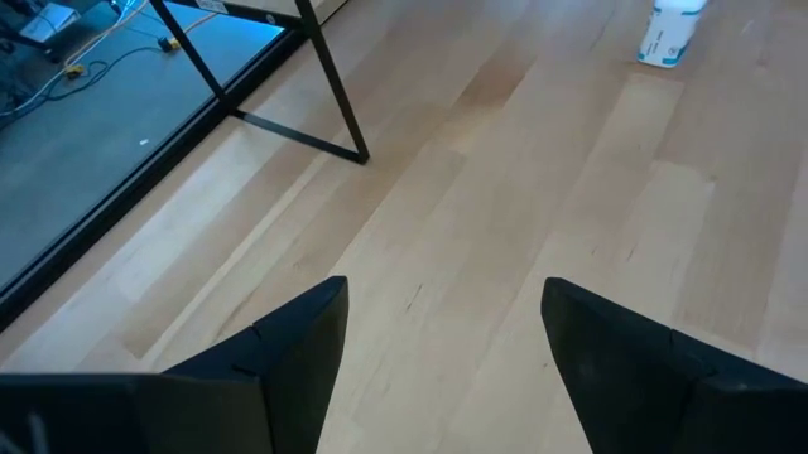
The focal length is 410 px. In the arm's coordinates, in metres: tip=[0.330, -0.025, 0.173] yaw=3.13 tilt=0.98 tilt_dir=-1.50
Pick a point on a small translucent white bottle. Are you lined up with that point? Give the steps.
Small translucent white bottle: at (660, 39)
Where the gripper would land if lowered vertically: (463, 430)
Offset right in the image ≈ 0.207 m
Offset up in the image ≈ 0.309 m
Image right, in the arm's axes = (cos(yaw), sin(yaw)) = (cos(3.13), sin(3.13)) = (-1.000, 0.012)
Image up, in the arm's axes = (-sin(yaw), cos(yaw)) = (-0.012, -1.000)
Move = offset right * image right + offset up * image up = 0.207 * (-1.000, 0.012) + 0.309 * (-0.012, -1.000) = (-0.211, -0.307) m
Goal = tip + move = (0.330, -0.025) + (-0.211, -0.307) = (0.119, -0.332) m
Distance to move = sqrt((-0.211)^2 + (-0.307)^2) = 0.373 m
Lined up (within 0.02 m)? 0.373 >= 0.02, so no
